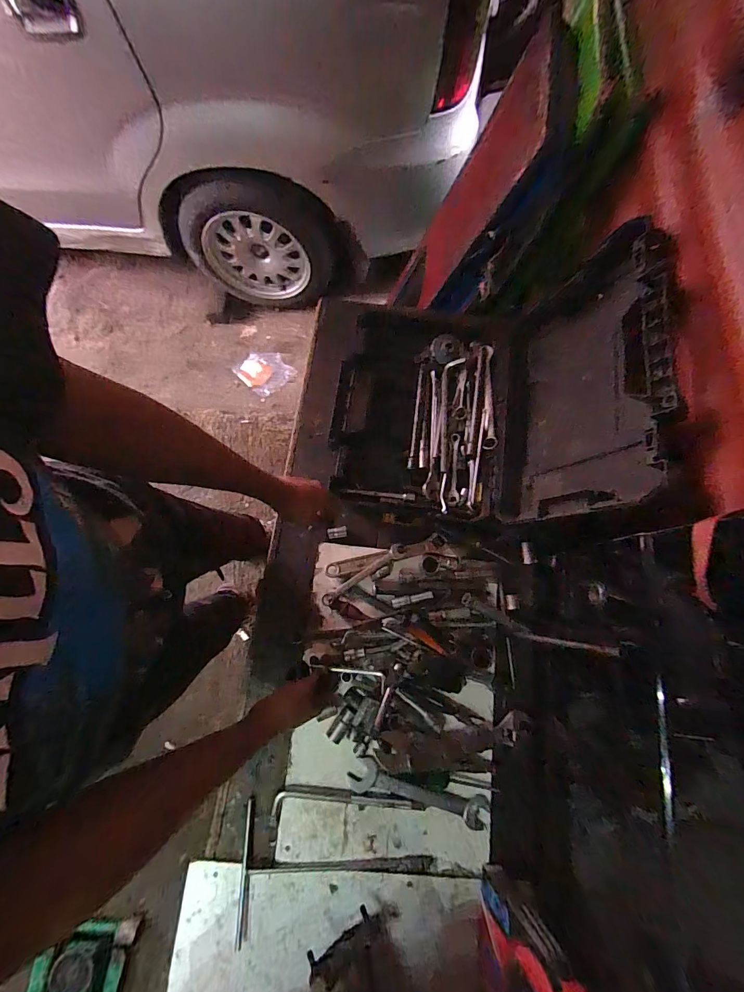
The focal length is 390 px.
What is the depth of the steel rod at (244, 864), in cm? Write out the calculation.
Edges: (252, 795), (239, 951)
Real size parallel to the image plane ≈ 25.5 cm
Apparent size = √((252 - 239)² + (951 - 795)²) = 157 px
Depth = focal length × real size / apparent size = 390 × 25.5 / 157 = 63.3 cm
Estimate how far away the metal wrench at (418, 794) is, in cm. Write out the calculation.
Edges: (347, 773), (489, 820)
Real size parallel to the image plane ≈ 26.2 cm
Apparent size = √((489 - 347)² + (820 - 773)²) = 150 px
Depth = focal length × real size / apparent size = 390 × 26.2 / 150 = 68.1 cm
